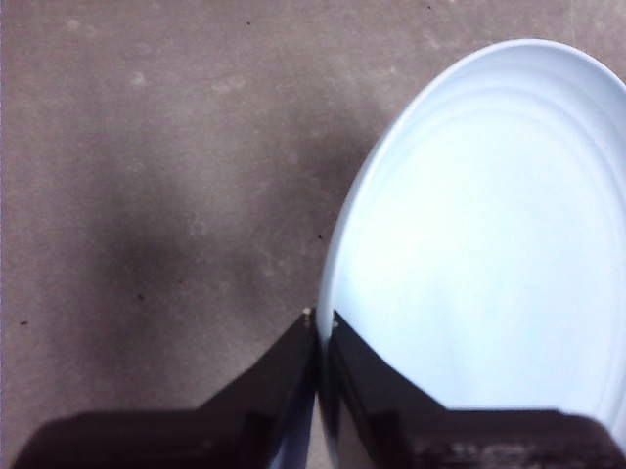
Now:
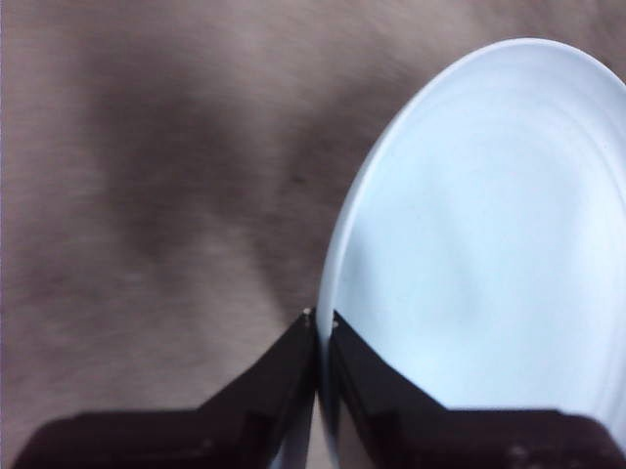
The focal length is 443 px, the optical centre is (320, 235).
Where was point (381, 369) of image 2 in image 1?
on the gripper
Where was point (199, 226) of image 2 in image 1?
[259, 258]
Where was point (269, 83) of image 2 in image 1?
[305, 180]
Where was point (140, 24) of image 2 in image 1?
[231, 143]
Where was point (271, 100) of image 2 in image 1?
[306, 189]
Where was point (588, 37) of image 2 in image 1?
hidden
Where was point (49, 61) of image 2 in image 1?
[178, 159]
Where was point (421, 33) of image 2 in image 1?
hidden
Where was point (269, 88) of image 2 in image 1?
[305, 183]
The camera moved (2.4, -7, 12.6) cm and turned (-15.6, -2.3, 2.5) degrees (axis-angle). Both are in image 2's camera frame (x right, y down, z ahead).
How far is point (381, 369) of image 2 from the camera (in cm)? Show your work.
In image 1: it moves with the camera, so can't triangulate
Depth by eye ≈ 9.4 cm
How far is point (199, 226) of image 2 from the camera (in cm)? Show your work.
In image 1: (259, 258)
Lens distortion: small
Corrected for the turn = (259, 258) rotated by (15.6, 2.3, -2.5) degrees = (274, 138)
Shift in y = 138 - 226 = -88 px
Pixels from centre = 138 - 235 = -97 px
Depth = (focal length · move down - pixels from centre · move ahead) / shift = (443 · (-7) - (-97) · 12.6) / (-88) = (-3101 - (-1222.2)) / (-88) = -1878.8 / (-88) = 21.3 cm
